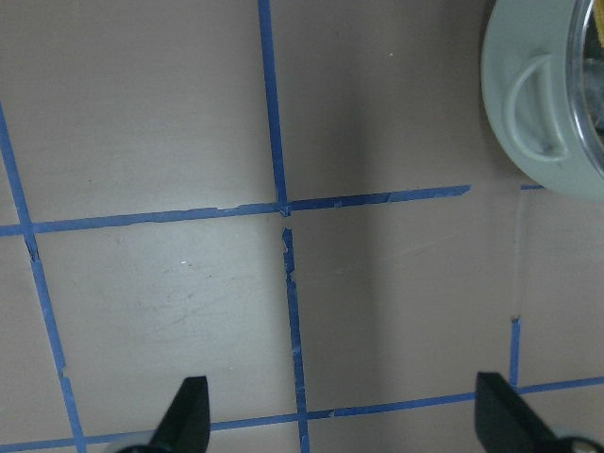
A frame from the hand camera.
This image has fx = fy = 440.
Tell me the distance between the camera and the spot at pixel (462, 257). In mm, please.
450 mm.

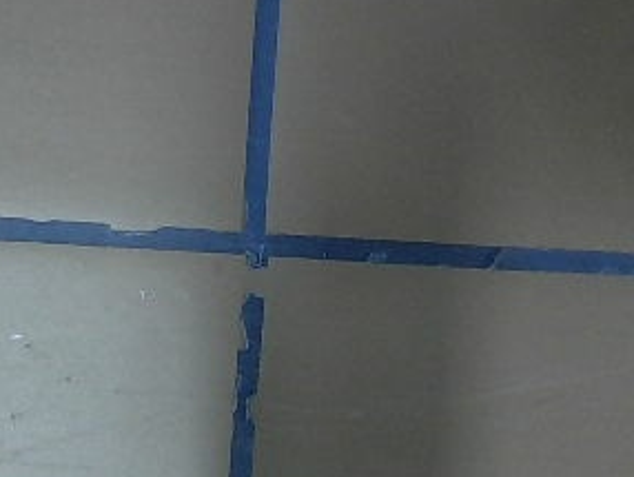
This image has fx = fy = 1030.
Tell me the distance between the camera and the spot at pixel (484, 349). In mm, please.
459 mm.

